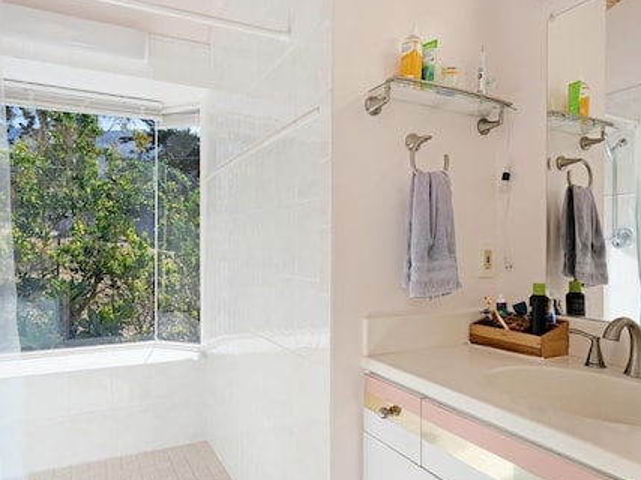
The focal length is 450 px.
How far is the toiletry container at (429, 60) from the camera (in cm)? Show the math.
Edge pixels: (431, 39), (428, 81)
Actual span parallel to the image plane ≈ 13.1 cm
Apparent span = sqrt((431 - 428)^2 + (81 - 39)^2) = 42 px
Depth = focal length * actual span / apparent span = 450 * 13.1 / 42 = 140.4 cm
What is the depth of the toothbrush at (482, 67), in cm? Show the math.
Edge pixels: (482, 46), (482, 93)
Actual span parallel to the image plane ≈ 15.7 cm
Apparent span = 93 - 46 = 47 px
Depth = focal length * actual span / apparent span = 450 * 15.7 / 47 = 150.3 cm
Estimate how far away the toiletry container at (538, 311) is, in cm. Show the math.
Edge pixels: (538, 282), (538, 334)
Actual span parallel to the image plane ≈ 16.2 cm
Apparent span = 334 - 282 = 52 px
Depth = focal length * actual span / apparent span = 450 * 16.2 / 52 = 140.2 cm
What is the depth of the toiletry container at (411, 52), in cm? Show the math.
Edge pixels: (413, 31), (411, 79)
Actual span parallel to the image plane ≈ 14.9 cm
Apparent span = sqrt((413 - 411)^2 + (79 - 31)^2) = 48 px
Depth = focal length * actual span / apparent span = 450 * 14.9 / 48 = 139.7 cm
